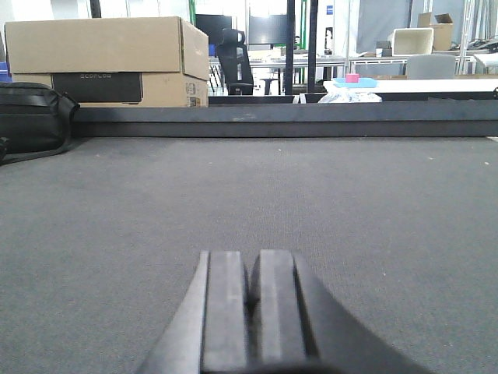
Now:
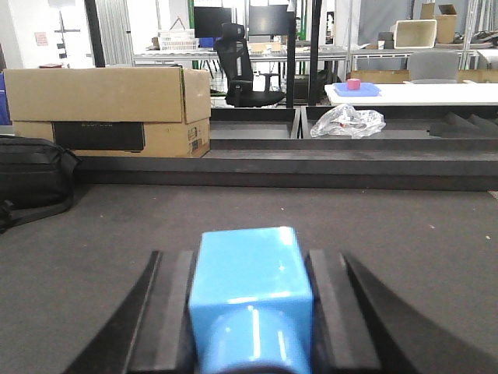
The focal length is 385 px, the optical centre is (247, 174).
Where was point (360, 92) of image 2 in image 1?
[359, 84]
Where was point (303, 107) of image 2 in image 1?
[302, 94]
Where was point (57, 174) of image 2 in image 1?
[54, 117]
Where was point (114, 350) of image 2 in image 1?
on the gripper
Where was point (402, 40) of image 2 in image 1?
[400, 47]
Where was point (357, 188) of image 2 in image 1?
[355, 137]
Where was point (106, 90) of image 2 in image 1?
[105, 40]
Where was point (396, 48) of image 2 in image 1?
[394, 56]
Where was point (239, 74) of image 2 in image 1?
[239, 79]
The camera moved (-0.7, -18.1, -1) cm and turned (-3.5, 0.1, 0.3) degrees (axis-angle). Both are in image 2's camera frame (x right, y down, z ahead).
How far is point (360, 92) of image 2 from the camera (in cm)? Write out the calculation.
Same point in image 1: (359, 84)
Lens distortion: small
Without the rotation = (359, 84) rotated by (3.5, -0.1, -0.3) degrees = (360, 58)
Disparity in y = 58 − 92 = -34 px
Pixels from centre = 58 − 174 = -116 px
Depth = (focal length × move down − pixels from centre × move ahead) / disparity = (385 × (-18.1) − (-116) × (-1)) / (-34) = (-6968.5 − 116) / (-34) = -7084.5 / (-34) = 208.4 cm
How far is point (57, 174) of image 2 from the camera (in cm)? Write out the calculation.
Same point in image 1: (54, 117)
Lens distortion: small
Without the rotation = (54, 117) rotated by (3.5, -0.1, -0.3) degrees = (51, 94)
Disparity in y = 94 − 174 = -80 px
Pixels from centre = 94 − 174 = -80 px
Depth = (focal length × move down − pixels from centre × move ahead) / disparity = (385 × (-18.1) − (-80) × (-1)) / (-80) = (-6968.5 − 80) / (-80) = -7048.5 / (-80) = 88.1 cm
